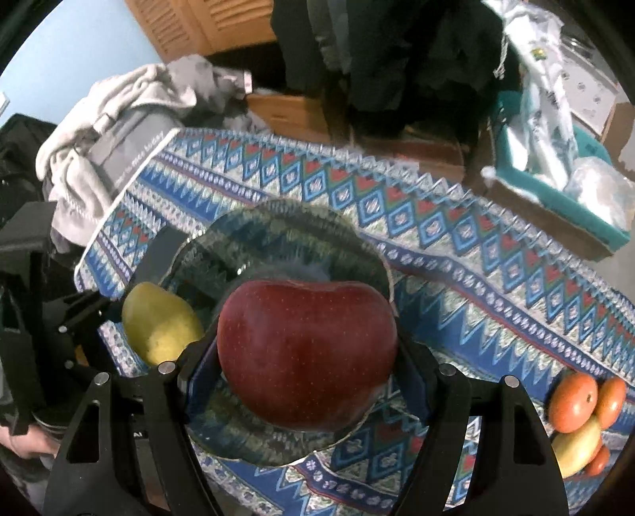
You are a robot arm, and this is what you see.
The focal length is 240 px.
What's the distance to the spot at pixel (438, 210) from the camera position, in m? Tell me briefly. The estimated depth of the spot at pixel (438, 210) from the camera is 0.223 m.
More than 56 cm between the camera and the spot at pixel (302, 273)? No.
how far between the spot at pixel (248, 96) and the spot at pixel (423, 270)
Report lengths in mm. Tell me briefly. Between the spot at pixel (248, 96) and the spot at pixel (423, 270), the distance is 842 mm.
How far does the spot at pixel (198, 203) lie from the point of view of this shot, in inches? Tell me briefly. The spot at pixel (198, 203) sits 13.2 in from the camera.
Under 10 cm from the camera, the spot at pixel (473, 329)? No.
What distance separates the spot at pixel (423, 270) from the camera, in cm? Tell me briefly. The range from the camera to the spot at pixel (423, 270) is 19.9 cm.
